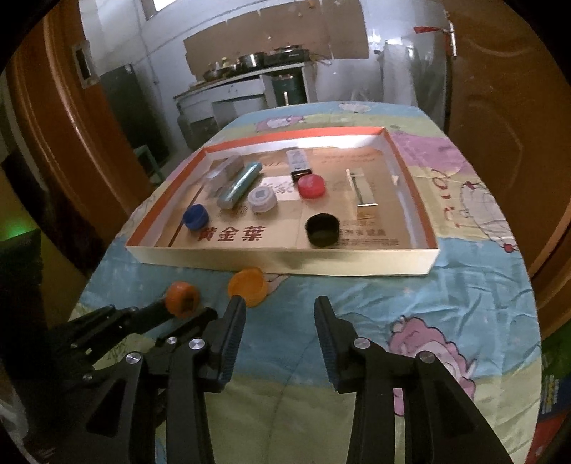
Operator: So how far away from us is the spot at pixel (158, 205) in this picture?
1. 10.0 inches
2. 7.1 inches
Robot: 1
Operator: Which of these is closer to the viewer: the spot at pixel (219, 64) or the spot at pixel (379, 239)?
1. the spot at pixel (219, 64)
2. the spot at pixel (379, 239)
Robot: 2
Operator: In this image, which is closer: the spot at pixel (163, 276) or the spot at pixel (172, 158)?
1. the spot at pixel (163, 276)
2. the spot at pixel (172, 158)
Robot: 1
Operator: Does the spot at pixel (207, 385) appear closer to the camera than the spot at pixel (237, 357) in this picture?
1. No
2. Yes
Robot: 2
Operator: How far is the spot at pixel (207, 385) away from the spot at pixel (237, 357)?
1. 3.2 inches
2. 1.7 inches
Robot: 1
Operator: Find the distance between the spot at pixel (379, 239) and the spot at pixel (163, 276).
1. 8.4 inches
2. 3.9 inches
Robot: 1
